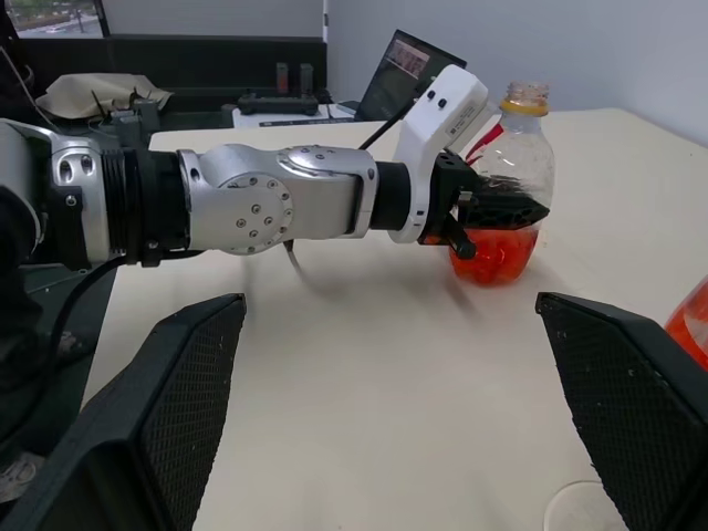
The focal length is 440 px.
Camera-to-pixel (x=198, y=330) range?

I'd say 0.077 meters.

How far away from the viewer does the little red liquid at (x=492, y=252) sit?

0.335 meters or so.

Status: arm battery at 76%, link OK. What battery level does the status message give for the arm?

The arm battery is at 76%.

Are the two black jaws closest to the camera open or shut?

Wide open

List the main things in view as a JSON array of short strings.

["silver and black robot arm", "clear bottle with red liquid", "part of another red item at the right edge", "black gripper jaws", "pale table", "dark screen"]

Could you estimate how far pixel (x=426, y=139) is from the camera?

About 0.267 meters.

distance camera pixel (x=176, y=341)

The depth is 0.073 meters.

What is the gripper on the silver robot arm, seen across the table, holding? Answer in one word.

Bottle

